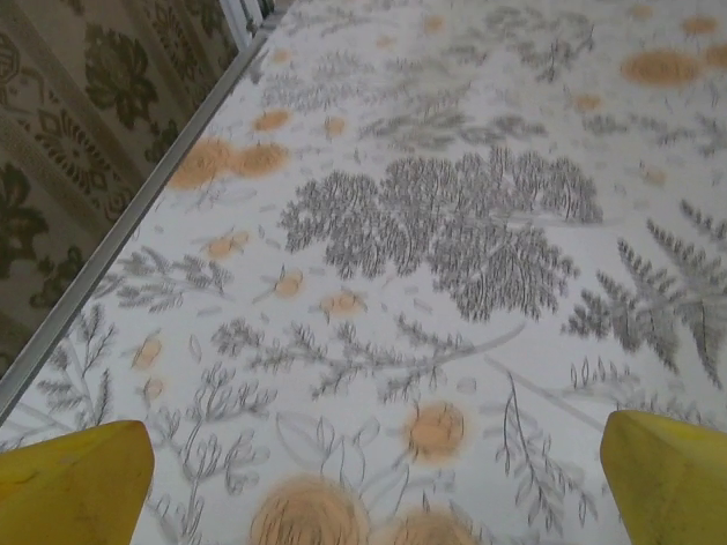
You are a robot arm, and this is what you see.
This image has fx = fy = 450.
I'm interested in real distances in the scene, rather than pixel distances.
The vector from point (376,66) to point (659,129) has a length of 18.0 cm.
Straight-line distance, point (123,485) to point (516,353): 13.5 cm.
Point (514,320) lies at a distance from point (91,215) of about 29.2 cm.
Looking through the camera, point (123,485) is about 8.6 cm away.
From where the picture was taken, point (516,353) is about 17.1 cm away.
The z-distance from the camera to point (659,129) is 23.0 cm.
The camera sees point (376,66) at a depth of 31.3 cm.
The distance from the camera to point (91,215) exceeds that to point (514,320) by 13.6 cm.
